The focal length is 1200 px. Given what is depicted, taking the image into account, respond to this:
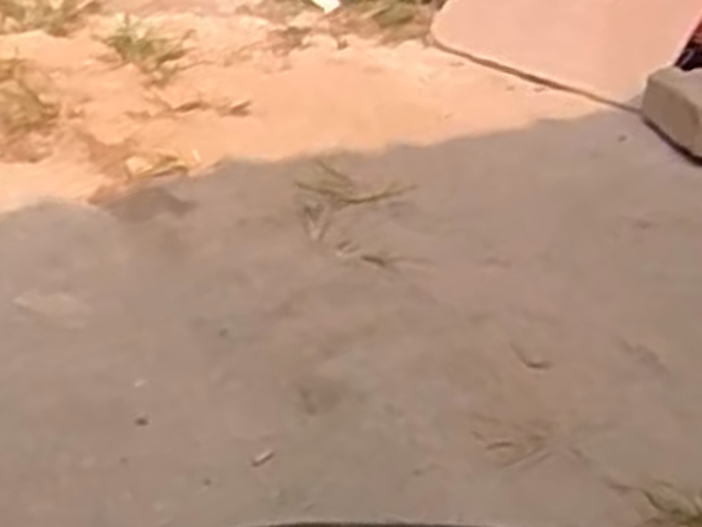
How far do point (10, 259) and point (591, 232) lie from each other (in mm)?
686

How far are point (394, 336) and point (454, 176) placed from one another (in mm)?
457

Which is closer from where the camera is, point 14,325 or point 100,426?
point 100,426

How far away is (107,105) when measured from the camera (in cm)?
157.1

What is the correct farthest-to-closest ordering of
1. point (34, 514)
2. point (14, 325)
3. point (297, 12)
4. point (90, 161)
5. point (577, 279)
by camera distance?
point (297, 12) > point (90, 161) > point (577, 279) > point (14, 325) > point (34, 514)

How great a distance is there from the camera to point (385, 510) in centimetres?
95.5

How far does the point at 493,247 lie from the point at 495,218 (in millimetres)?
74

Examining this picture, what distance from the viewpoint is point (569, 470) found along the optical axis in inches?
39.00

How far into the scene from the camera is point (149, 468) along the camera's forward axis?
39.64 inches

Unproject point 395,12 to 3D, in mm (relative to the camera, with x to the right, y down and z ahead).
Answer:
(81, -448, 2170)

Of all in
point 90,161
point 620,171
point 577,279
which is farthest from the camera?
point 620,171

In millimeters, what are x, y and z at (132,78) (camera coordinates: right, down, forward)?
(-293, -248, 1648)

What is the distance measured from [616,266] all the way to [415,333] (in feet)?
1.179

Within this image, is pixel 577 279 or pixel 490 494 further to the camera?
pixel 577 279

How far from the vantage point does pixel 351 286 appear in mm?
1221

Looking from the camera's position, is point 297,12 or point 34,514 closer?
point 34,514

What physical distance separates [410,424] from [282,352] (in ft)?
0.566

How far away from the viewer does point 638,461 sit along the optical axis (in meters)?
0.997

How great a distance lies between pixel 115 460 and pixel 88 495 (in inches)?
2.07

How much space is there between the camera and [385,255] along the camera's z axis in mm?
1272

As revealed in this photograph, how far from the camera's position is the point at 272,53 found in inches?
81.63

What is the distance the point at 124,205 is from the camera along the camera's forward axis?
1.388 meters

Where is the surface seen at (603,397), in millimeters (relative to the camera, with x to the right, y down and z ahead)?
(234, 124, 1096)
